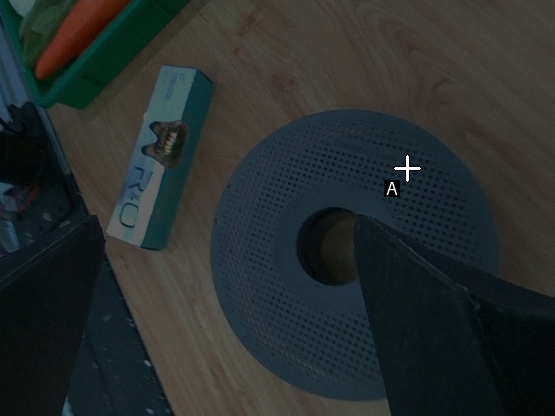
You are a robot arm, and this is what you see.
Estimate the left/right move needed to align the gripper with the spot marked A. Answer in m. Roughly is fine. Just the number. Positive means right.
0.13
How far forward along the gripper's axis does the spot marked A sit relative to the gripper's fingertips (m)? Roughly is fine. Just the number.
0.10
